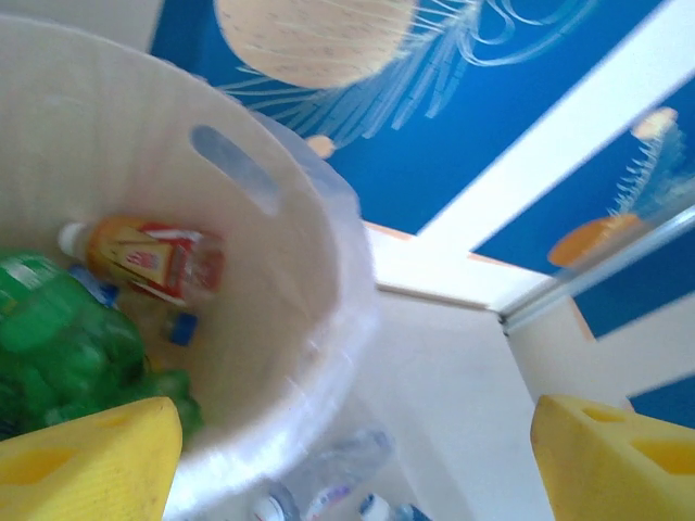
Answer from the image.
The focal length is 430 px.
Find the orange-labelled bottle and give the pixel. Format: JSON
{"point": [153, 255]}
In this picture, how far from the camera is the surface at (191, 287), in m? Format: JSON
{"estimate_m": 0.333}
Point to a green bottle. Format: JSON
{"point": [54, 338]}
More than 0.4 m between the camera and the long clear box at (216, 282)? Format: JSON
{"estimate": null}
